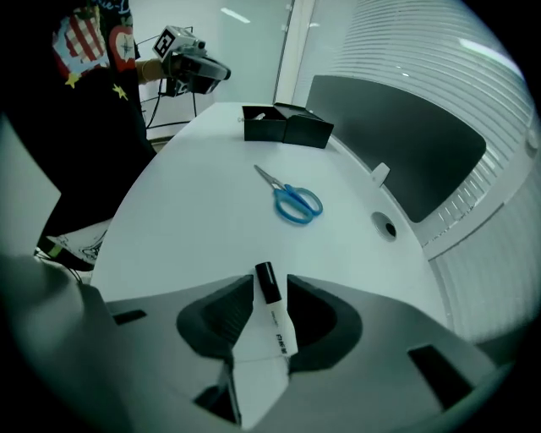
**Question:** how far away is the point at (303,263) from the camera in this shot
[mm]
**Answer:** approx. 142 mm

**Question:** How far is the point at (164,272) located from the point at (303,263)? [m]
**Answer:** approx. 0.160 m

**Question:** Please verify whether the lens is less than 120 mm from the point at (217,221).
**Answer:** nope

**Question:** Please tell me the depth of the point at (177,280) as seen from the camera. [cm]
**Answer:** approx. 10.9 cm

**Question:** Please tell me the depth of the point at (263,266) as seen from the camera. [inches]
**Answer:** approx. 4.8 in

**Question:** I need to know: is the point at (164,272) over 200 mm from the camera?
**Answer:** nope

